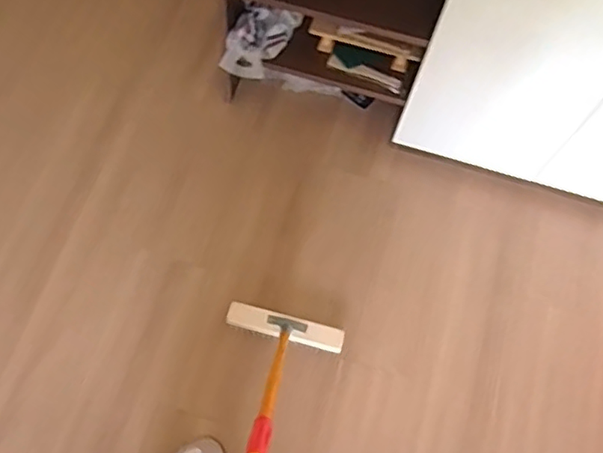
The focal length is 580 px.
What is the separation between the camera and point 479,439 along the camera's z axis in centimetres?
135.8

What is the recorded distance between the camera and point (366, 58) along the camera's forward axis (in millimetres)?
1505

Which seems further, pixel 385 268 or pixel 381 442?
pixel 385 268

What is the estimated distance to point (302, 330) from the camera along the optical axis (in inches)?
54.03

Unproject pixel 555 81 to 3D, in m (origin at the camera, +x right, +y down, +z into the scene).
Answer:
(0.537, -0.303, 1.294)

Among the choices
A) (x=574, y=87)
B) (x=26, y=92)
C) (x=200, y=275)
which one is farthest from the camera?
(x=26, y=92)

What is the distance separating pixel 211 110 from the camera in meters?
1.621

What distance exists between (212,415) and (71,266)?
0.518 meters

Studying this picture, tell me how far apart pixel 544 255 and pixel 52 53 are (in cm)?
147.2

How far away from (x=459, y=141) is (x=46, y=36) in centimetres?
120.7

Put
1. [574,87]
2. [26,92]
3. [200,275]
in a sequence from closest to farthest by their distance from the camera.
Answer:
[574,87] → [200,275] → [26,92]

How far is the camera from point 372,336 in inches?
57.70

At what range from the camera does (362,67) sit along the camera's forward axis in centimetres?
151.7

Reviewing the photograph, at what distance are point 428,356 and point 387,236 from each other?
1.102 feet

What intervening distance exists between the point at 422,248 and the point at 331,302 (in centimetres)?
28.1

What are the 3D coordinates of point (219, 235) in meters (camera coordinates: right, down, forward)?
(-0.215, 0.025, 1.517)

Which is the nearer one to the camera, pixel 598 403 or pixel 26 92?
pixel 598 403

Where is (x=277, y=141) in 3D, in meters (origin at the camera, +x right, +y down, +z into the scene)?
(-0.066, -0.231, 1.629)

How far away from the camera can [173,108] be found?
160.6cm

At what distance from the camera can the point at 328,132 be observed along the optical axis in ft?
5.416

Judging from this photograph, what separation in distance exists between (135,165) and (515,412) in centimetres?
114.1

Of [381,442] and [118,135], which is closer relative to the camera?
[381,442]

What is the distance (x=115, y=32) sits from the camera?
171.3 cm
